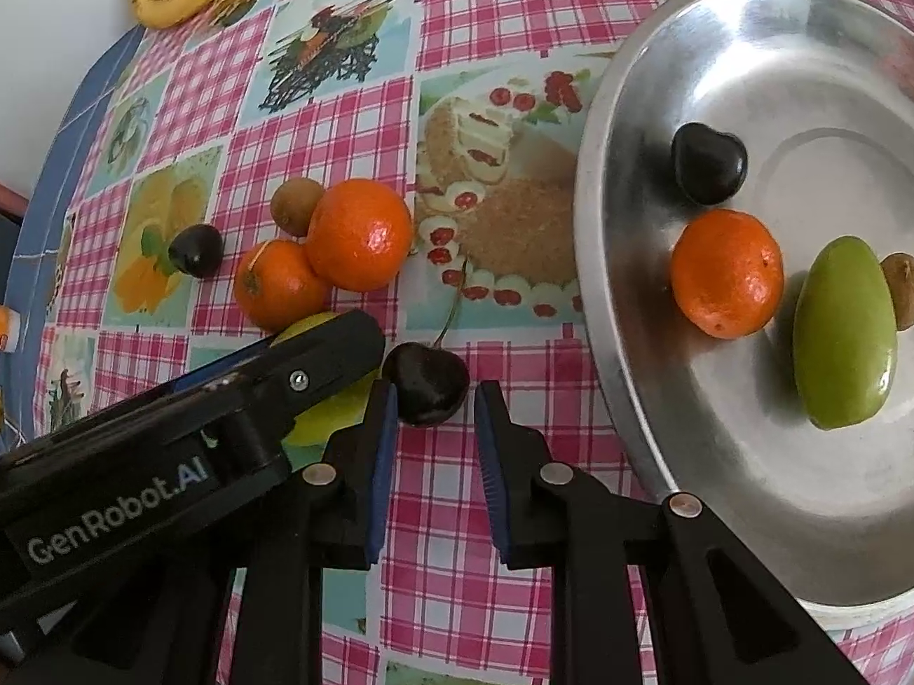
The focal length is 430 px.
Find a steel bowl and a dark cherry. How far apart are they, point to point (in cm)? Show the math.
Steel bowl: at (643, 68), depth ~ 11.6 cm
Dark cherry: at (425, 379), depth ~ 12.7 cm
Difference in the image plane ~ 12.2 cm
Depth difference = 12.7 - 11.6 = 1.1 cm
Total distance = sqrt(difference in the image plane**2 + depth difference**2) = sqrt(12.2**2 + 1.1**2) = 12.2 cm
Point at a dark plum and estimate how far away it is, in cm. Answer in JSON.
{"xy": [709, 172], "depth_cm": 11.1}
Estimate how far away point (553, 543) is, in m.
0.065
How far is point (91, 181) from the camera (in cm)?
32.7
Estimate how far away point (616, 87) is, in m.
0.114
